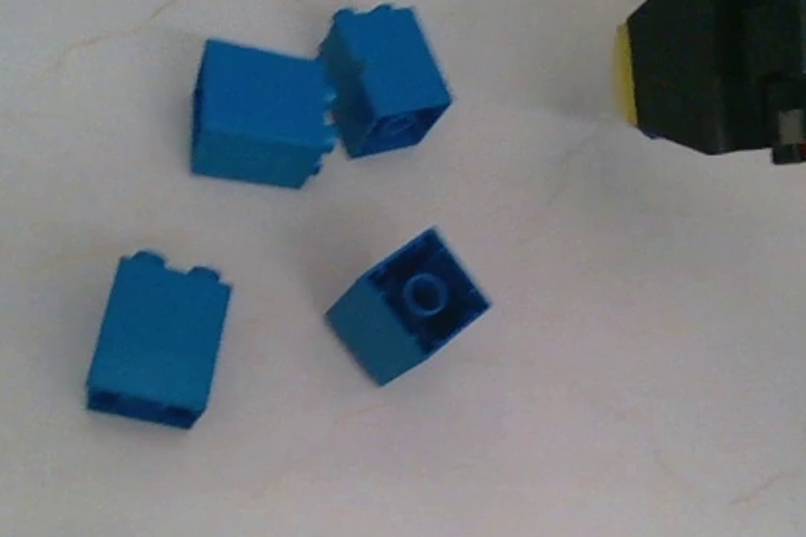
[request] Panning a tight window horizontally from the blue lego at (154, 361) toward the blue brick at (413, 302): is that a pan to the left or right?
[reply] right
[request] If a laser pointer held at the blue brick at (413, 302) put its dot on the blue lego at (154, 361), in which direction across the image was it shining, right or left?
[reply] left
